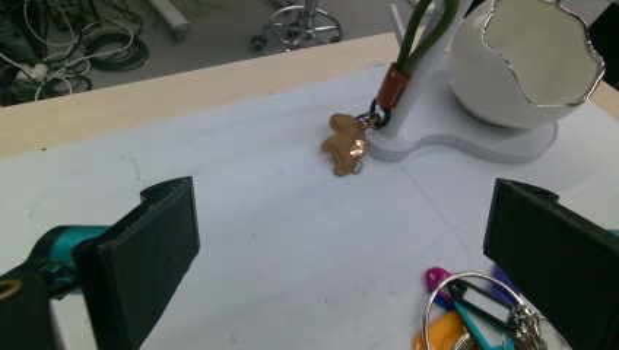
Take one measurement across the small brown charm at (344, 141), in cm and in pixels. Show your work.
Physical span ≈ 5.6 cm
Edge pixels: (337, 174), (350, 116)
Span in pixels = √((350 − 337)² + (174 − 116)²) = 59 px
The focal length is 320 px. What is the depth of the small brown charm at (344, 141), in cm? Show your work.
Distance from the camera = focal length × physical span / span in pixels = 320 × 5.6 / 59 = 30.4 cm
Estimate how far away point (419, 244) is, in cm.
25.7
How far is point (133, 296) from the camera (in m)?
0.062
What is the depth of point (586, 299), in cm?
6.2
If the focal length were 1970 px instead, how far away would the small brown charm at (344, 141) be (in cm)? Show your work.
Distance from the camera = focal length × physical span / span in pixels = 1970 × 5.6 / 59 = 187.0 cm
